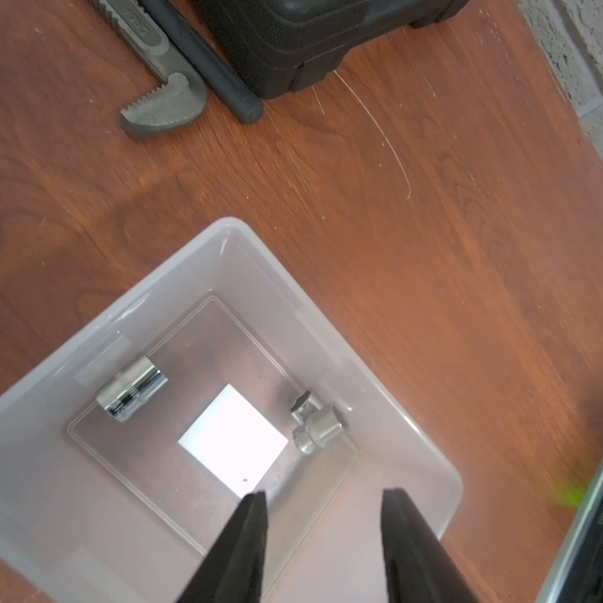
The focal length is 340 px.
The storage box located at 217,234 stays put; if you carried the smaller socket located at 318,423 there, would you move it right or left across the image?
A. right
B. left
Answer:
B
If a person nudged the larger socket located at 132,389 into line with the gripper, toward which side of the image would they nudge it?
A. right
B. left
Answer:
A
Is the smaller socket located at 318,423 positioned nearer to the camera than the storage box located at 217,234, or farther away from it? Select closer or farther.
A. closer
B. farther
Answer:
B
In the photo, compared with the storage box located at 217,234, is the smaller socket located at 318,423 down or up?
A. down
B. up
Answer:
A
